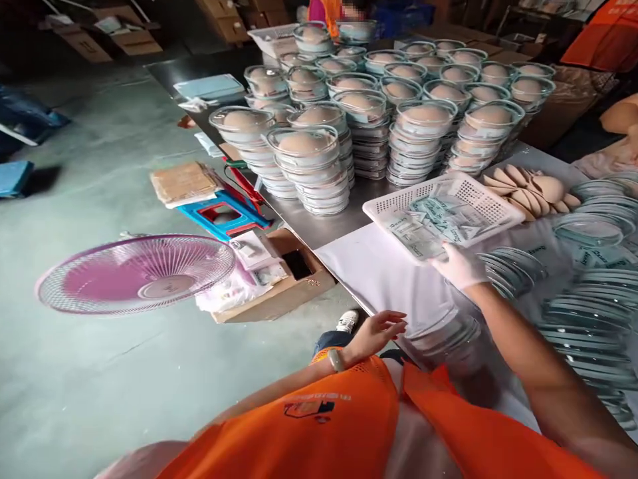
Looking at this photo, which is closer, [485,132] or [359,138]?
[485,132]

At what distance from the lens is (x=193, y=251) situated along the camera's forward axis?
760 mm

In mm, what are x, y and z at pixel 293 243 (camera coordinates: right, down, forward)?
(-110, 23, 1049)

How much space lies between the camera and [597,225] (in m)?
0.474

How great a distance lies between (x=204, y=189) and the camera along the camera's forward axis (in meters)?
1.378

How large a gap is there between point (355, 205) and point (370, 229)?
0.285 m

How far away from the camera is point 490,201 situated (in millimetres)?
560

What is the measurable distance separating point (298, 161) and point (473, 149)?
495 millimetres

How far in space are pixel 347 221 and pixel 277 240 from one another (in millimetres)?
368

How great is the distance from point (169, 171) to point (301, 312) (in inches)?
51.40

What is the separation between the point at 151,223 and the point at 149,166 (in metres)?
0.834

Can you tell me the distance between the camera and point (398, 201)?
652 mm

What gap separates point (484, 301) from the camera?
0.980 feet

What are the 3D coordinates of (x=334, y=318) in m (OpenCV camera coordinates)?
(0.096, 0.622, 1.260)

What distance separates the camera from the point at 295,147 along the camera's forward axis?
53.8cm

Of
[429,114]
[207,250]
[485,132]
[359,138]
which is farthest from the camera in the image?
[207,250]

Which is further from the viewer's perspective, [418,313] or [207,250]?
[207,250]

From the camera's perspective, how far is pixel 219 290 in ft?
3.141

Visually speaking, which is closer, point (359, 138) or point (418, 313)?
point (418, 313)

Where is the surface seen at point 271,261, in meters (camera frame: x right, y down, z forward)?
(-0.191, 0.125, 0.987)

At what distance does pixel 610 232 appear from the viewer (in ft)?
1.518

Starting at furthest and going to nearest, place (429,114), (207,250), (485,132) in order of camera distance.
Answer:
(207,250) → (429,114) → (485,132)

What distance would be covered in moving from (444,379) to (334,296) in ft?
3.260
